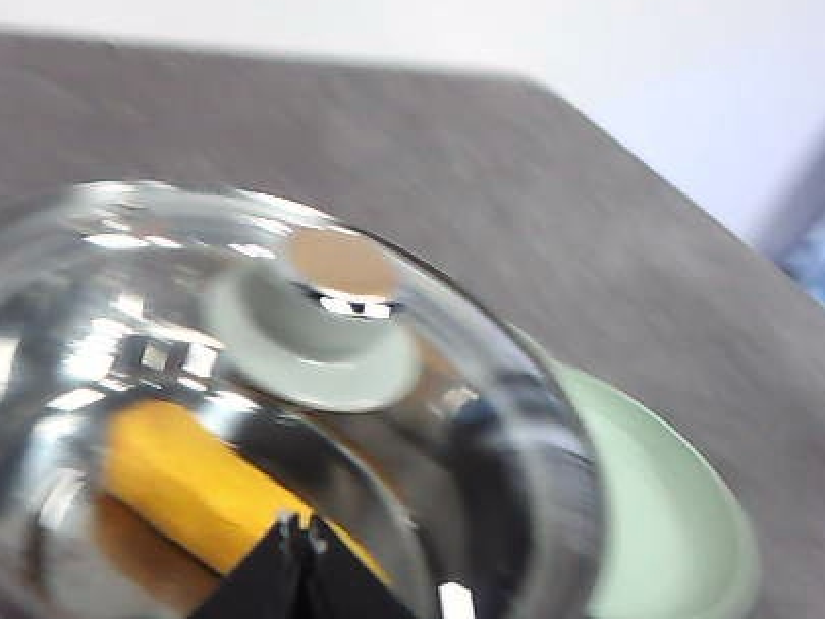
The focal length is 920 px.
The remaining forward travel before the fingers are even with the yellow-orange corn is eight inches.
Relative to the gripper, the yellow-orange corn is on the left.
